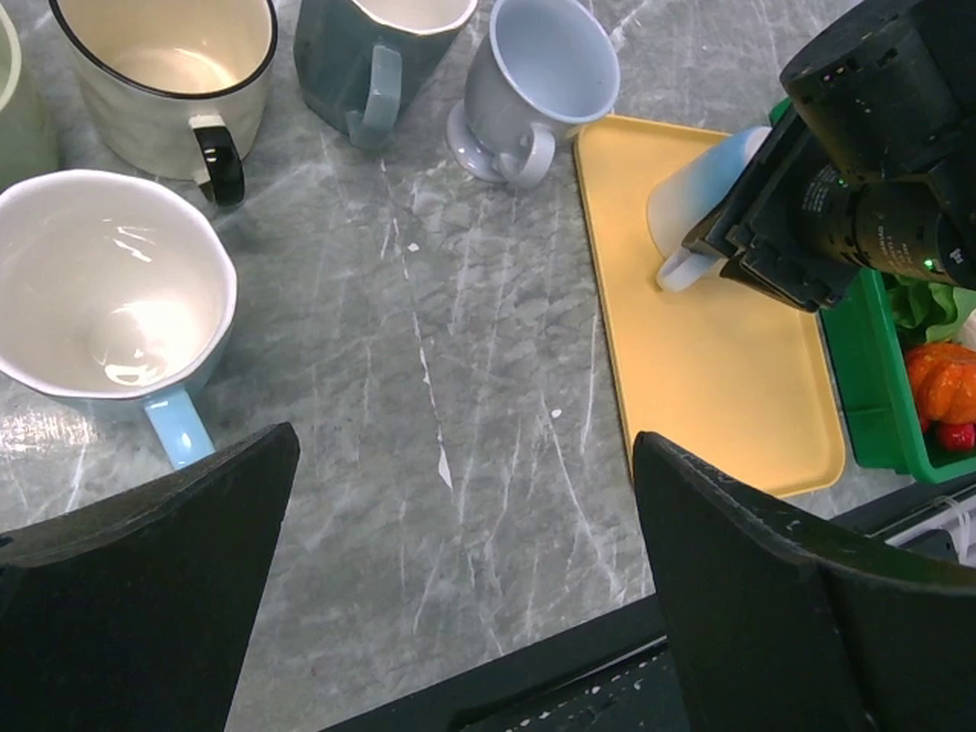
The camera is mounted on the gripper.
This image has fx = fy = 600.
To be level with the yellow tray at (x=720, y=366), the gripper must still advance 0.221 metres.
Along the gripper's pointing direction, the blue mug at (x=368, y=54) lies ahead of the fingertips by 0.217 metres.
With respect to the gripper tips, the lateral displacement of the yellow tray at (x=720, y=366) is 0.187 metres right.
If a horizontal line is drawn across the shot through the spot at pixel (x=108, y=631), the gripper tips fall above it.
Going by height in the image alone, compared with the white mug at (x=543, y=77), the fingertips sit lower.
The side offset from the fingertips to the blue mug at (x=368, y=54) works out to 0.054 metres left.
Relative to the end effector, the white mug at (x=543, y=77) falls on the right.
